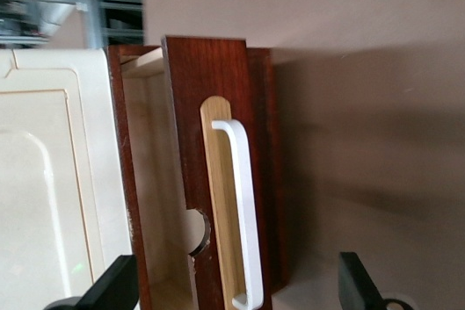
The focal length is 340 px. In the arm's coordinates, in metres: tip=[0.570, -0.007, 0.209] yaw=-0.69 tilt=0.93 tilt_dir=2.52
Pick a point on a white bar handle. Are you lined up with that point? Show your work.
White bar handle: pixel (242, 217)
Going straight down, the gripper lands at: (443, 160)
Gap right in the picture ≈ -0.087 m
Gap up in the picture ≈ -0.039 m
Picture right, in the arm's axes = (cos(yaw), sin(yaw)) = (cos(-0.69), sin(-0.69)) = (0.771, -0.637)
Picture up, in the arm's axes = (-sin(yaw), cos(yaw)) = (0.637, 0.771)
Move = gap right × picture right + gap up × picture up = -0.087 × (0.771, -0.637) + (-0.039) × (0.637, 0.771) = (-0.092, 0.025) m
Target = tip + move = (0.570, -0.007) + (-0.092, 0.025) = (0.478, 0.018) m
Length of the move = √((-0.092)² + 0.025²) = 0.095 m
Lined up (within 0.02 m)? 0.095 ≥ 0.02, so no
